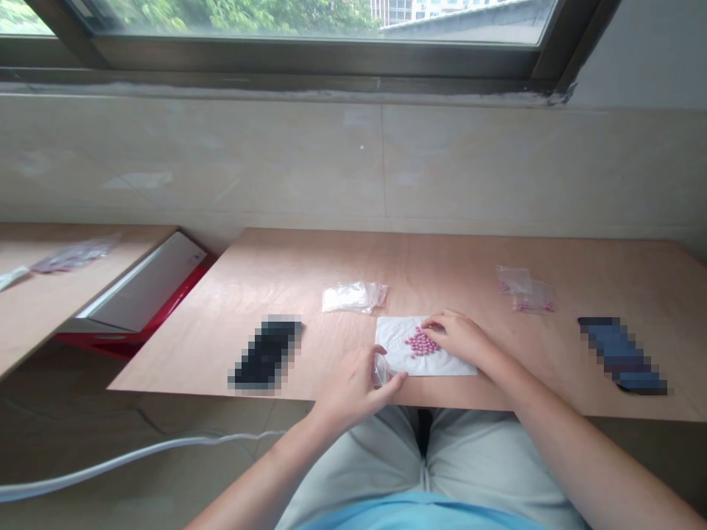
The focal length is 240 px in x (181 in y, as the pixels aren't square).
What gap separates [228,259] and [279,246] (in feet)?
0.405

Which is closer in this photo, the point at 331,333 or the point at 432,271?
the point at 331,333

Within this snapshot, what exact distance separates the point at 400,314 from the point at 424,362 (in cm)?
12.5

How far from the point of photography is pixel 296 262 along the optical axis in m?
0.628

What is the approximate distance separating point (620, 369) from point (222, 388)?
648 millimetres

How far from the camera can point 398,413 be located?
42.0 cm

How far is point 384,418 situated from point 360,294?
0.942 ft

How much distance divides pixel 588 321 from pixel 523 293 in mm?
130

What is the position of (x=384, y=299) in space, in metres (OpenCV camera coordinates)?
(0.069, 0.099, 0.504)

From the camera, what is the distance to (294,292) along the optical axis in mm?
562

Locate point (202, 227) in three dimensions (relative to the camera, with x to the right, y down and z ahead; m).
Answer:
(-0.411, -0.137, 0.777)

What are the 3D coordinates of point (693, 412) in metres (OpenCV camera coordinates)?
(0.510, 0.298, 0.263)

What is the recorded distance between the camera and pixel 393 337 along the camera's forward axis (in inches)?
17.33

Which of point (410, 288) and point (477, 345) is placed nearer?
point (477, 345)

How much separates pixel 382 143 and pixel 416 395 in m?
0.592

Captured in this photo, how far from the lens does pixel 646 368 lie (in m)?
0.298

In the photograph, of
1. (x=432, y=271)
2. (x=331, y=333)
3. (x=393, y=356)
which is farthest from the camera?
(x=432, y=271)

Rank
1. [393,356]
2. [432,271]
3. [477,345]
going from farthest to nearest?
[432,271], [393,356], [477,345]

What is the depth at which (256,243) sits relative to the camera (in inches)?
27.61

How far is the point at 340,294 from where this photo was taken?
1.752ft

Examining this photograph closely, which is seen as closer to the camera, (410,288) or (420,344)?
(420,344)

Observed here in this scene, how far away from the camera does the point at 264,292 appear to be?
0.574m

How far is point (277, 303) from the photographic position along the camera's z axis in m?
0.547
